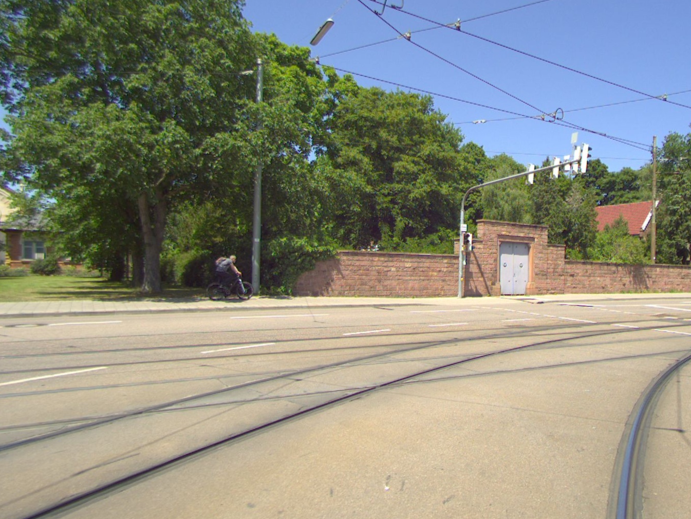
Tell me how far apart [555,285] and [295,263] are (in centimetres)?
1614

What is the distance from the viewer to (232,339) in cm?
1086

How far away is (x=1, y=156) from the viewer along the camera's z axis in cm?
2099

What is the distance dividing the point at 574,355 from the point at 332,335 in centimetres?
515

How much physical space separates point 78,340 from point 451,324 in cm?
862

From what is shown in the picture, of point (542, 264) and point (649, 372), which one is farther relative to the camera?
point (542, 264)

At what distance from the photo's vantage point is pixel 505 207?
194 ft

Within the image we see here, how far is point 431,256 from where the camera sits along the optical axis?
25.0 metres

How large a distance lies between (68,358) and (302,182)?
16.2m

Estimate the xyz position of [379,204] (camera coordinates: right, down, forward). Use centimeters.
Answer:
(194, -290, 2782)

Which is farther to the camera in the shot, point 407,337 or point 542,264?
point 542,264

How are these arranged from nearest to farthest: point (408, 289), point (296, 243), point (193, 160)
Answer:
point (193, 160) → point (296, 243) → point (408, 289)

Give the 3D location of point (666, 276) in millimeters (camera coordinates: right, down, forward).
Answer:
(22888, 1175, 33725)

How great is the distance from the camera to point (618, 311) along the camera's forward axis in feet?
59.3

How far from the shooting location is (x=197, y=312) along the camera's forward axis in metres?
16.9

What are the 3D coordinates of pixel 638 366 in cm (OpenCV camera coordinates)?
(477, 168, 774)

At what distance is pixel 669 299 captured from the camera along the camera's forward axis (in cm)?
2557

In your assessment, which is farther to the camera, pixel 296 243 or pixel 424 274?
pixel 424 274

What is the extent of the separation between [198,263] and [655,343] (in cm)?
2566

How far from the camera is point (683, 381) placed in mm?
6556

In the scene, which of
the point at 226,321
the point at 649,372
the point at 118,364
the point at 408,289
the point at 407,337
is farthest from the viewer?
the point at 408,289

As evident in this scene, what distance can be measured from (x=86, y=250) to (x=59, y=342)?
1904 centimetres

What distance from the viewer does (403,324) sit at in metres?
13.6
